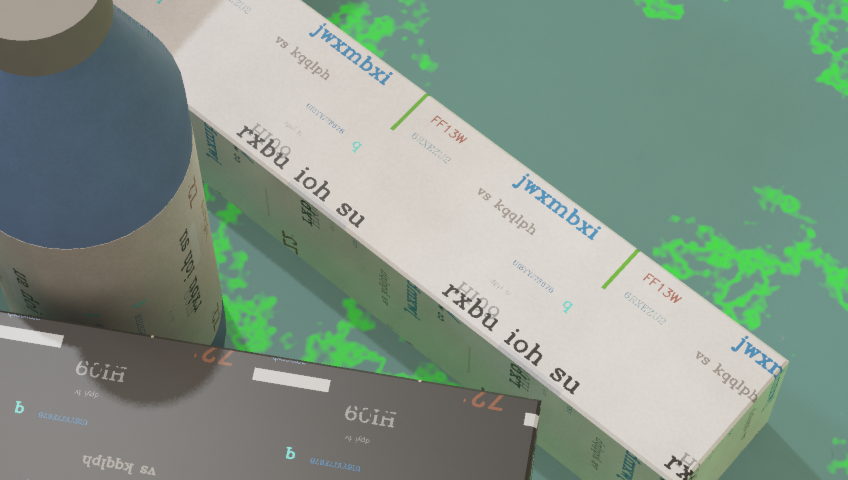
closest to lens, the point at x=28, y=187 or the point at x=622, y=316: The point at x=28, y=187
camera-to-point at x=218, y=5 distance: 0.573 m
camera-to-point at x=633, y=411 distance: 0.519 m
